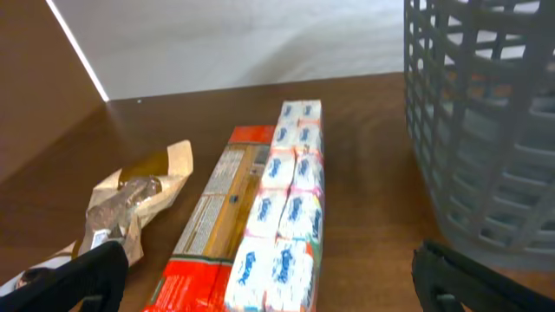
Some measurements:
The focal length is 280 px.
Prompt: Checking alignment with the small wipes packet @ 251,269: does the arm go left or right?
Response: left

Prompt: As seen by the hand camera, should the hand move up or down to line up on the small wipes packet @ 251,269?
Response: down

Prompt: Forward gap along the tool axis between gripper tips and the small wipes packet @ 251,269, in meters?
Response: 0.067

